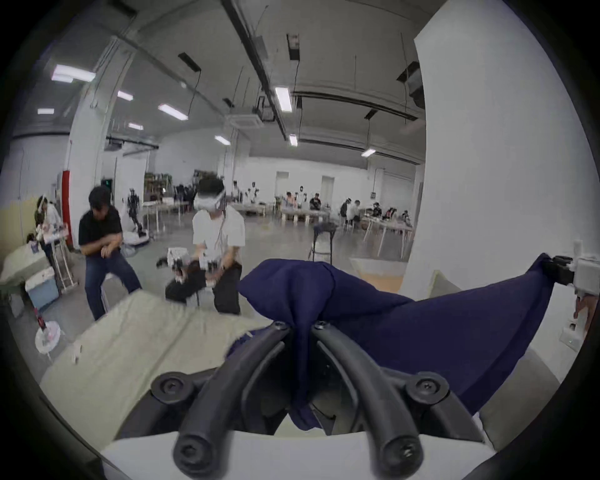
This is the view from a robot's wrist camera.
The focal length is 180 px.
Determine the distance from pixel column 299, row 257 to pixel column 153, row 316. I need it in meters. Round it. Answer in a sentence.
Pixel column 299, row 257 and pixel column 153, row 316 sit about 2.9 metres from each other.
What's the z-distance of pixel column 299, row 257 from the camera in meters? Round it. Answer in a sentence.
The distance from the camera to pixel column 299, row 257 is 3.5 metres.
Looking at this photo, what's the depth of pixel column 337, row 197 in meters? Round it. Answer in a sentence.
In camera coordinates, pixel column 337, row 197 has a depth of 7.8 metres.
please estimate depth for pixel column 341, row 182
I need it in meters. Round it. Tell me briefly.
Pixel column 341, row 182 is at a depth of 7.6 metres.
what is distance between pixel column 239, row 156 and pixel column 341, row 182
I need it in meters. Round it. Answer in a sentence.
The actual distance between pixel column 239, row 156 and pixel column 341, row 182 is close to 4.8 metres.
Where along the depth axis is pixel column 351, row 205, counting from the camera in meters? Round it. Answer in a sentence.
From the lens, pixel column 351, row 205 is about 6.7 metres away.
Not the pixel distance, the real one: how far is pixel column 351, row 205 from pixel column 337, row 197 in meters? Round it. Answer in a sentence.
The actual distance between pixel column 351, row 205 and pixel column 337, row 197 is close to 1.3 metres.
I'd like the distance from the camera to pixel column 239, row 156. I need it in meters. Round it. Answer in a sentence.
From the viewpoint of this photo, pixel column 239, row 156 is 7.3 metres away.
